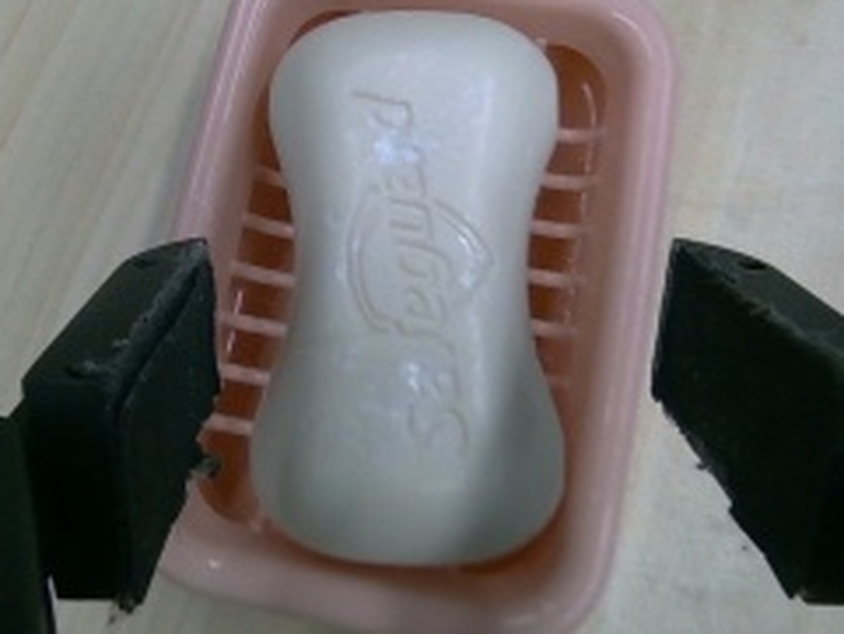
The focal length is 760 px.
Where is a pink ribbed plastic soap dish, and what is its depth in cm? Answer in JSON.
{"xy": [499, 607], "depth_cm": 12.3}
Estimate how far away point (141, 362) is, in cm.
7.5
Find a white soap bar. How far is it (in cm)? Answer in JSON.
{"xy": [411, 432], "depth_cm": 11.5}
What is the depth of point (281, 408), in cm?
12.0
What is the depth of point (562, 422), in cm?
13.3
